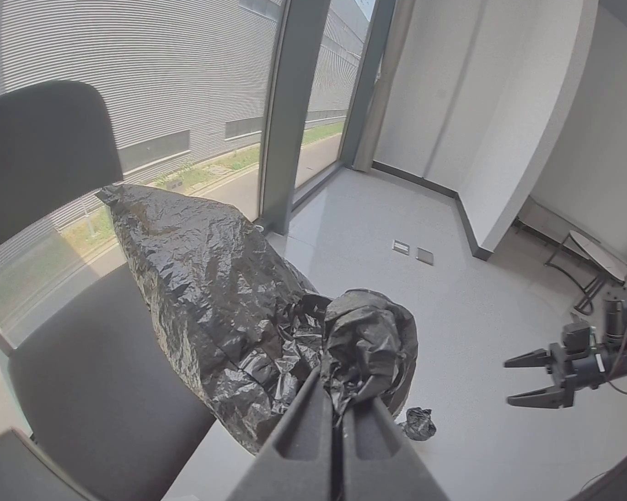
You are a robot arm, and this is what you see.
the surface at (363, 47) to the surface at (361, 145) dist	3 ft
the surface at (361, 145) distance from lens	8 ft
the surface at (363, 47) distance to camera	6 ft
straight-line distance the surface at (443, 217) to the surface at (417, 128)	3 ft
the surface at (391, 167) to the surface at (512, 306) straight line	7 ft
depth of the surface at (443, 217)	7 ft
